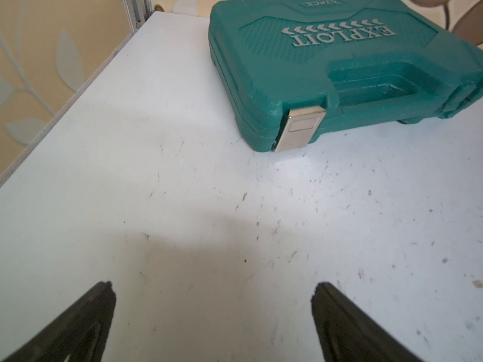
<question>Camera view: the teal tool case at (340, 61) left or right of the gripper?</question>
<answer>My answer: right.</answer>
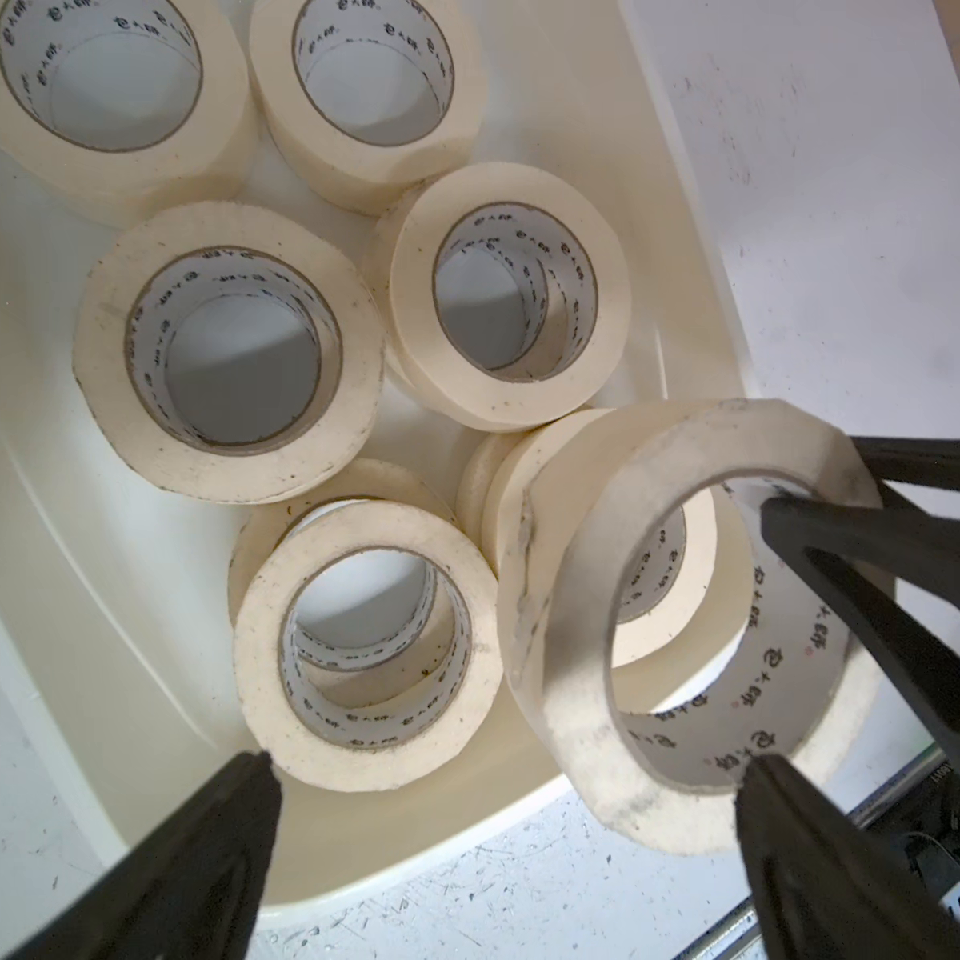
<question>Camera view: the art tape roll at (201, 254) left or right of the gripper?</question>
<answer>My answer: left.</answer>
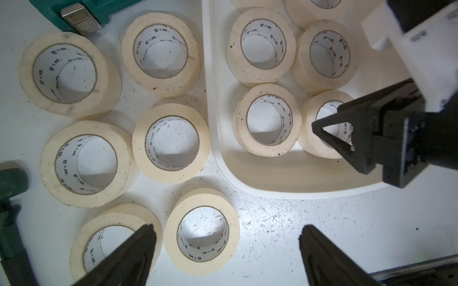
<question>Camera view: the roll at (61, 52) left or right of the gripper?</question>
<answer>My answer: left.</answer>
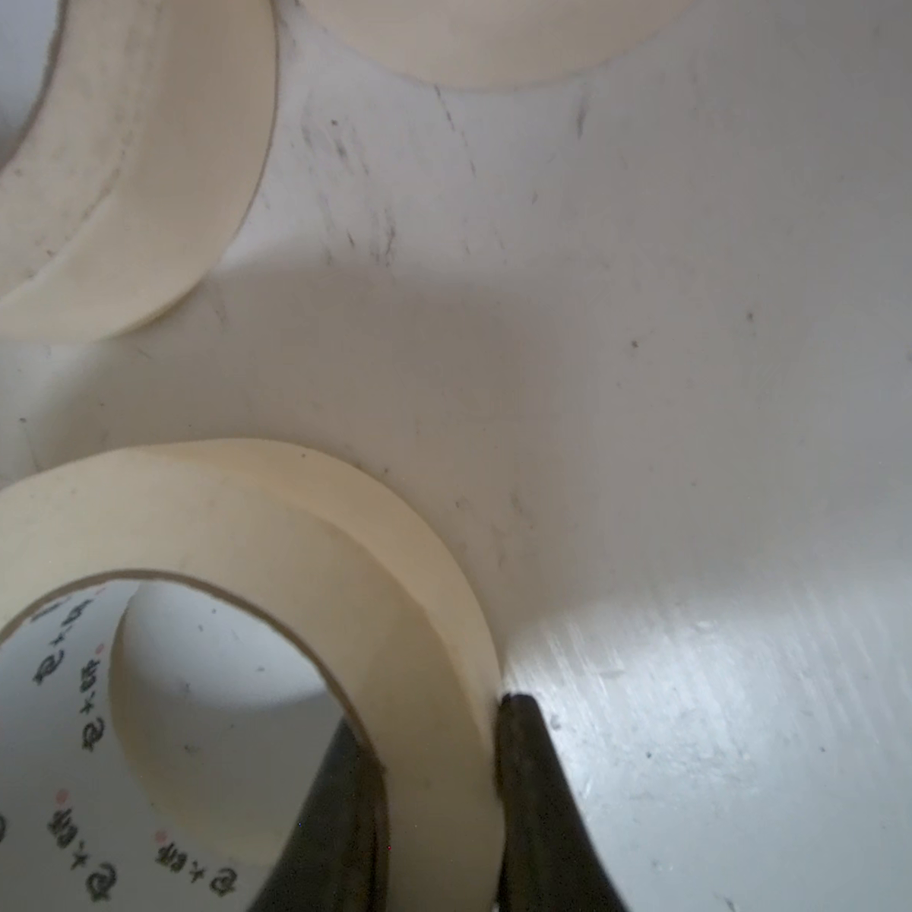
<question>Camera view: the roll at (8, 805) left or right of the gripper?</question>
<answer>My answer: left.</answer>
